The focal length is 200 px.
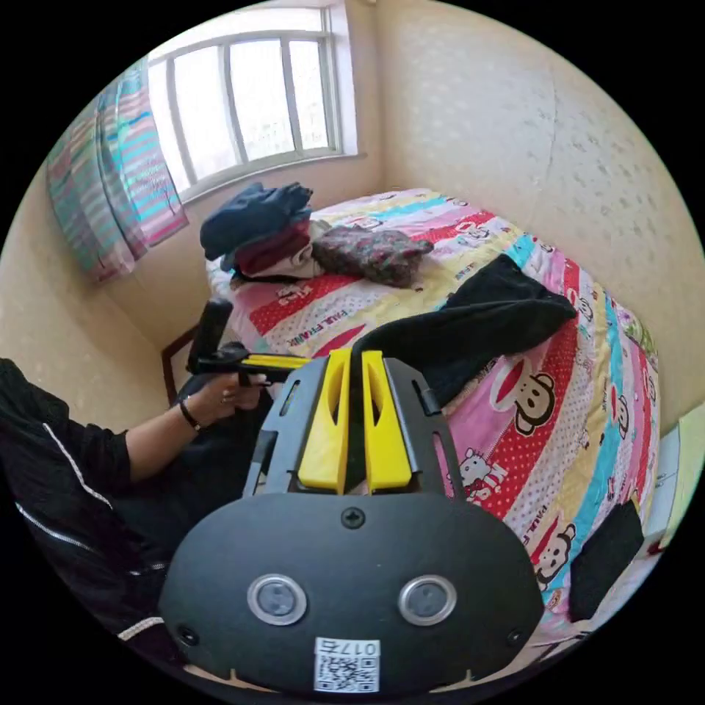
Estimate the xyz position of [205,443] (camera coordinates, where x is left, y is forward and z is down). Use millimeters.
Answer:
(369, 415, 209)

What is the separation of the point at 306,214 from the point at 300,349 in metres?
0.60

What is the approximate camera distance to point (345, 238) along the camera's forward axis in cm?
70.5

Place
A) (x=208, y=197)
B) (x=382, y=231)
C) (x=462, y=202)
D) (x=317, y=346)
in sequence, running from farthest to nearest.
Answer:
(x=462, y=202) > (x=208, y=197) > (x=382, y=231) > (x=317, y=346)

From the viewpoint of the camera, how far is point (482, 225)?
102.8cm

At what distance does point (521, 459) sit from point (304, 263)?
88.2 centimetres

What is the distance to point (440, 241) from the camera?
2.798 ft

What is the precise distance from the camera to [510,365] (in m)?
0.51

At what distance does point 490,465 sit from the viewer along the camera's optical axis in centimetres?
35.5

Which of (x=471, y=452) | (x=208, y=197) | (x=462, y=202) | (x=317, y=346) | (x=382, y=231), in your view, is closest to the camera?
(x=471, y=452)

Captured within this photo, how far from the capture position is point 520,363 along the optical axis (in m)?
0.50

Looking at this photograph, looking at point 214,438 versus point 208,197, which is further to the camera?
point 208,197

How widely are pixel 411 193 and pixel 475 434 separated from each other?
73.95 inches

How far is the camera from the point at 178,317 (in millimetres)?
1398

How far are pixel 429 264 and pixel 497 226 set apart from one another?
95.9 cm

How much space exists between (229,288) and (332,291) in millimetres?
432

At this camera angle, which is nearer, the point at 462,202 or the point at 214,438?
the point at 214,438

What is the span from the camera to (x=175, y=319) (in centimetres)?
138.7

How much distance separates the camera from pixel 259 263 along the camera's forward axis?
2.092 feet

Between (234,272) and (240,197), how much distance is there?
357mm

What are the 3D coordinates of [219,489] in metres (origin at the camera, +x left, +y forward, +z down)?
(0.333, 0.391, 0.324)

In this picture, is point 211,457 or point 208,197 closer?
point 211,457

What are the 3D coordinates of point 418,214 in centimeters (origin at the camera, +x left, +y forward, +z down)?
(-43.3, 110.4, -94.9)
